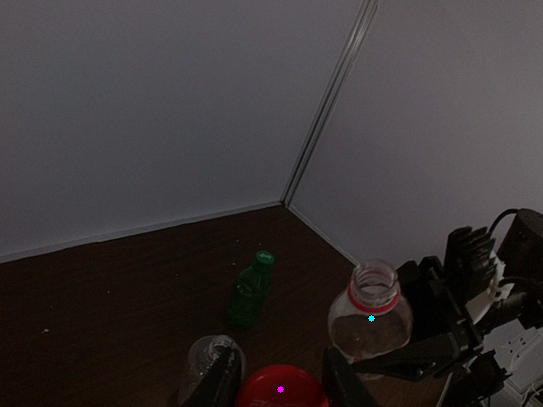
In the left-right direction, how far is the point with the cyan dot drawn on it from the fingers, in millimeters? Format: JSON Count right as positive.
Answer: {"right_mm": 54}
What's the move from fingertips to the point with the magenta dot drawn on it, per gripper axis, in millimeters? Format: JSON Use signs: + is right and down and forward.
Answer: {"right_mm": 0, "down_mm": 1, "forward_mm": -13}
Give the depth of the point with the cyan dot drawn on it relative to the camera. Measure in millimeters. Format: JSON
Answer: {"answer_mm": 158}
